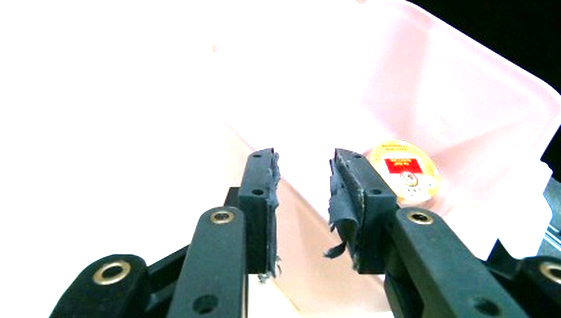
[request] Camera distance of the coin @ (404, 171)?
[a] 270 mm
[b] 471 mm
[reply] [a] 270 mm
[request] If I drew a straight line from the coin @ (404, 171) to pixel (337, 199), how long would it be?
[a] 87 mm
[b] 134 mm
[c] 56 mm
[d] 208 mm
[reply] [d] 208 mm
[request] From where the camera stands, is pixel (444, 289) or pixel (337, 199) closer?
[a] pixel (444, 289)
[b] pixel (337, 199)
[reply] [a] pixel (444, 289)
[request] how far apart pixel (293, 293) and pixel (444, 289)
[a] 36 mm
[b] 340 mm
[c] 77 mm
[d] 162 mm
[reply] [d] 162 mm
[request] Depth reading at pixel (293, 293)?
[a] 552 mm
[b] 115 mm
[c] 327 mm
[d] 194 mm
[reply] [d] 194 mm
